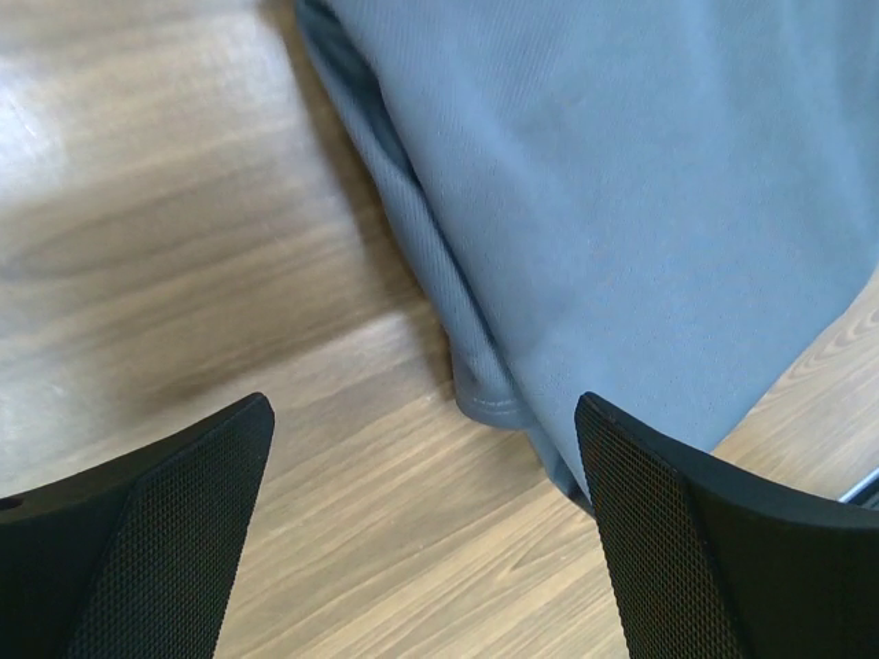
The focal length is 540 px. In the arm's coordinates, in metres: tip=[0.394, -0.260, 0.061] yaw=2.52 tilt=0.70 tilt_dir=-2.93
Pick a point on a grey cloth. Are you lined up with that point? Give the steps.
Grey cloth: at (629, 191)
Where the gripper would land if it went straight down: (365, 353)
Gap right in the picture ≈ 0.088 m
Gap up in the picture ≈ 0.051 m
Picture right, in the arm's axes = (cos(yaw), sin(yaw)) = (cos(2.52), sin(2.52)) = (-0.813, 0.582)
Picture up, in the arm's axes = (-sin(yaw), cos(yaw)) = (-0.582, -0.813)
Move = gap right × picture right + gap up × picture up = 0.088 × (-0.813, 0.582) + 0.051 × (-0.582, -0.813) = (-0.101, 0.010) m
New position = tip + move = (0.394, -0.260) + (-0.101, 0.010) = (0.293, -0.250) m
Distance to move = √((-0.101)² + 0.010²) = 0.101 m
Lined up (within 0.02 m)? 0.101 ≥ 0.02, so no
